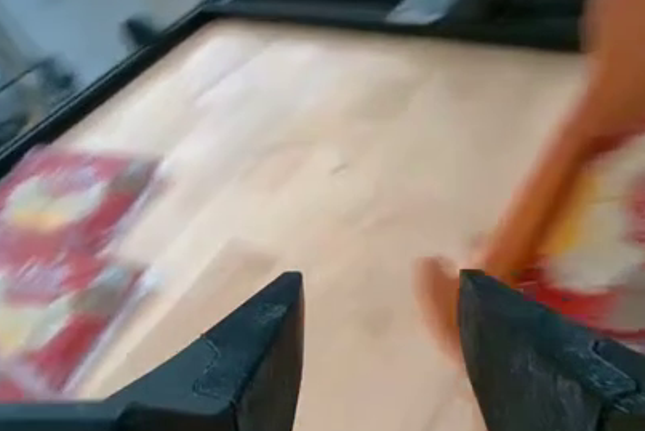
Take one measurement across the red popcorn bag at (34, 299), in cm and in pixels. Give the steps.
True span ~ 8.8 cm
Edge pixels: (4, 363), (58, 252)
Span in the image = sqrt((58 - 4)**2 + (363 - 252)**2) = 123 px
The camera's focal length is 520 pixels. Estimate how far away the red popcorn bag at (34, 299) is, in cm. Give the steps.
Distance from the camera = focal length * true span / span in the image = 520 * 8.8 / 123 = 37.2 cm
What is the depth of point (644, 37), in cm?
28.7
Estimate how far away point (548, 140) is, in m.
0.375
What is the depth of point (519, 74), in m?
0.437
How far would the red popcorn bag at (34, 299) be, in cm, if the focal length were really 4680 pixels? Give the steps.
Distance from the camera = focal length * true span / span in the image = 4680 * 8.8 / 123 = 334.8 cm
